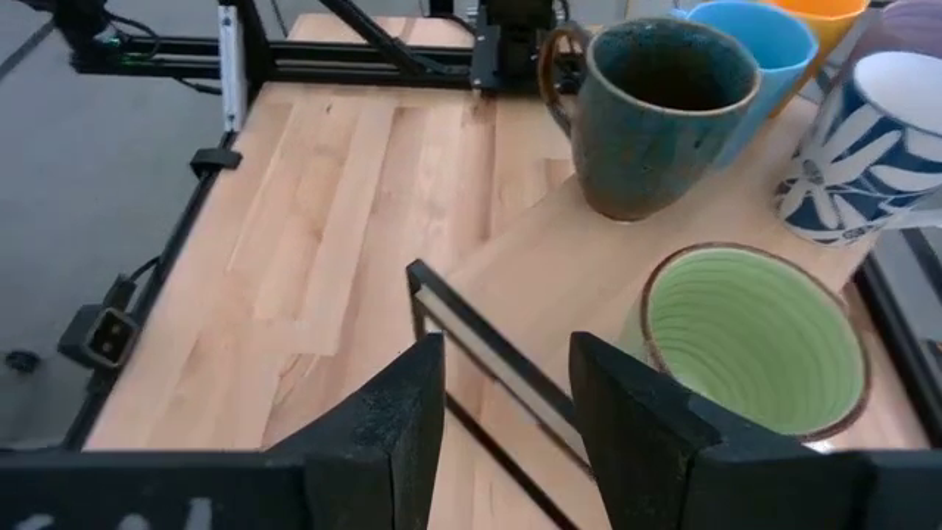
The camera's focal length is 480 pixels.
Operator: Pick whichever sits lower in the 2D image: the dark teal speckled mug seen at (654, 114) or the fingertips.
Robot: The fingertips
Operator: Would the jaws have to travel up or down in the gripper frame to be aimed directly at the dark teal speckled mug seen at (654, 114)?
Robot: Up
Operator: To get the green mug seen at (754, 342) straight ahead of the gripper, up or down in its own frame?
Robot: Down
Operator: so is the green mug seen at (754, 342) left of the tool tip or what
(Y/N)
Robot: N
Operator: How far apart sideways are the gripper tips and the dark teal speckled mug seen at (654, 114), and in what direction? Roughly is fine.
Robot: Right 0.09 metres
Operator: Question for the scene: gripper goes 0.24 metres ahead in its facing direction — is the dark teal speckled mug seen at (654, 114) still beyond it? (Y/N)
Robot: N
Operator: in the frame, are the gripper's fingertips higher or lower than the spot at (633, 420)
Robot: Higher
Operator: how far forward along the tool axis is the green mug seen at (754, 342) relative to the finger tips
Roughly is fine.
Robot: 0.10 metres
